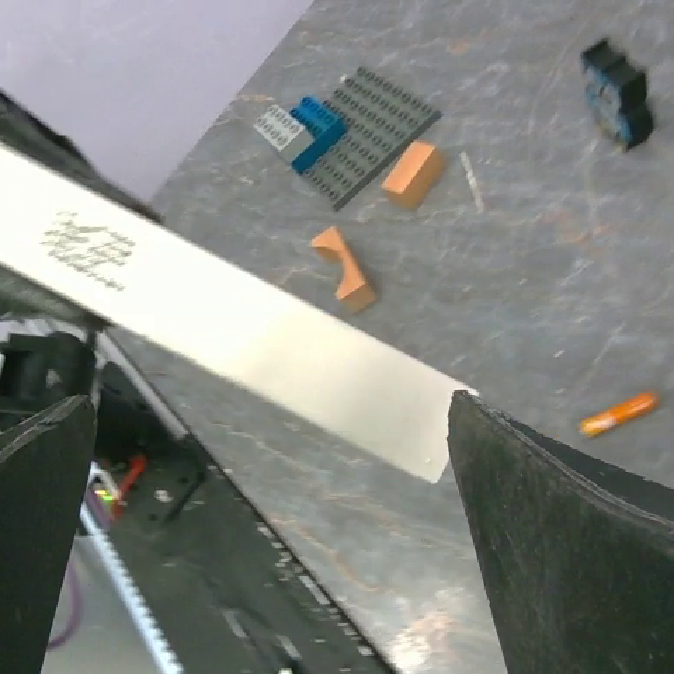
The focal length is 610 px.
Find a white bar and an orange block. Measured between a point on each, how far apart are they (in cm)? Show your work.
White bar: pixel (131, 273), depth ≈ 16.4 cm
Orange block: pixel (412, 179), depth ≈ 50.0 cm
Difference in the image plane ≈ 19.0 cm
Depth difference = 50.0 − 16.4 = 33.6 cm
Total distance = √(difference in the image plane² + depth difference²) = √(19.0² + 33.6²) = 38.6 cm
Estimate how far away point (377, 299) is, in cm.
49.4
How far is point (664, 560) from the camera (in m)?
0.067
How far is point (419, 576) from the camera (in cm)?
38.0
